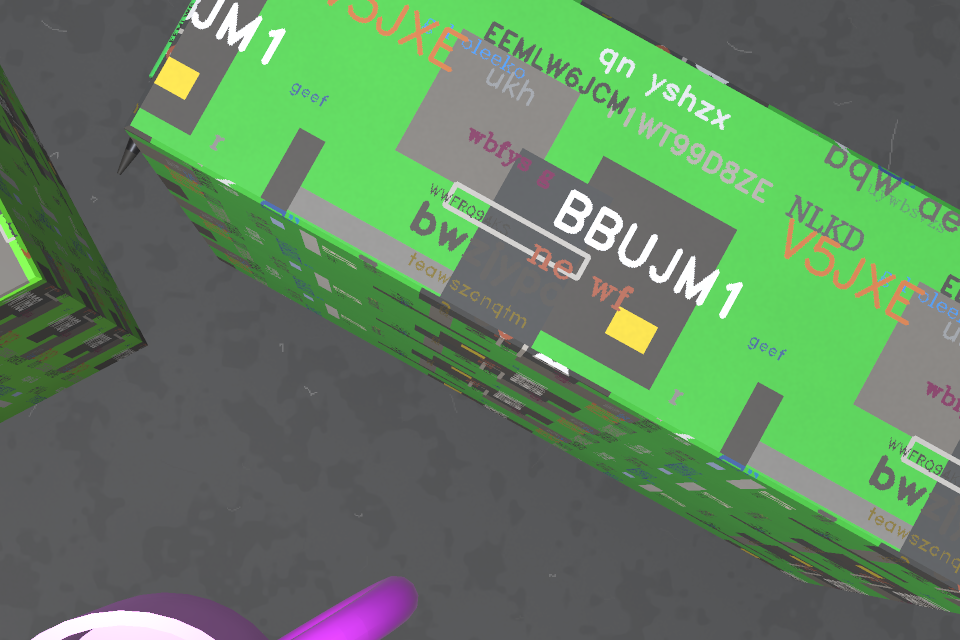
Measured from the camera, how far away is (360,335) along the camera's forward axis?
0.644 meters

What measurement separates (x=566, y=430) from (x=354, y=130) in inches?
6.26

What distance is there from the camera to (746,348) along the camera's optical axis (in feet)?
1.386

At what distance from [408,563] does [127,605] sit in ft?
0.318

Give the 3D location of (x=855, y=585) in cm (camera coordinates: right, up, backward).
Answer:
(7.6, -5.4, -55.0)

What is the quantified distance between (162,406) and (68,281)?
14.6cm

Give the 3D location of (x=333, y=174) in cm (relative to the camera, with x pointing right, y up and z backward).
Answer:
(-2.3, 2.3, -42.2)

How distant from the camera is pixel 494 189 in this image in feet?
1.387

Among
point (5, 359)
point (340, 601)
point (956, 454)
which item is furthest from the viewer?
point (340, 601)

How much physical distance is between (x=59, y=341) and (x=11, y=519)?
11.0cm

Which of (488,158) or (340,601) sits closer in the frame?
(488,158)

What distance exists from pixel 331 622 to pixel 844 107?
0.194 meters

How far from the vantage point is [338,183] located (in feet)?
1.384

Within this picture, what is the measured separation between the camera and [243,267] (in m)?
0.630

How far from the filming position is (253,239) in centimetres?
51.4

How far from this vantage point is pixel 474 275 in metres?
0.422

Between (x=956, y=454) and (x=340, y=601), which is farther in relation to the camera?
(x=340, y=601)

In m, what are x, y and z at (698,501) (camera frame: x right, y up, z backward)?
(0.045, -0.038, -0.560)

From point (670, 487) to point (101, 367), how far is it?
0.511ft

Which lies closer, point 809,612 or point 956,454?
point 956,454

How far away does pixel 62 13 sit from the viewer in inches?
25.94

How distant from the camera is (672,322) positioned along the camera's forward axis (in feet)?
1.385

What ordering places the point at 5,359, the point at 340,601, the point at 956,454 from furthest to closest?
the point at 340,601 → the point at 5,359 → the point at 956,454
